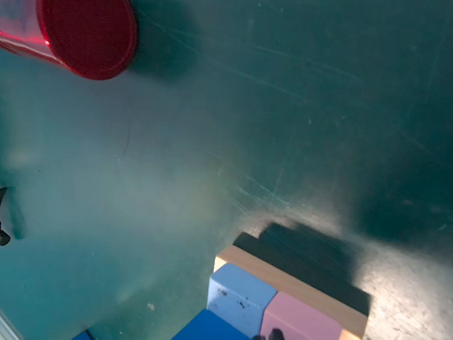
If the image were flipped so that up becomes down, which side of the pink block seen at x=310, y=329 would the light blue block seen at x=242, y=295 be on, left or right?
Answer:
Left.
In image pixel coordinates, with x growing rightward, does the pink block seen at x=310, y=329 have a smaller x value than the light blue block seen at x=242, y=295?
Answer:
No.
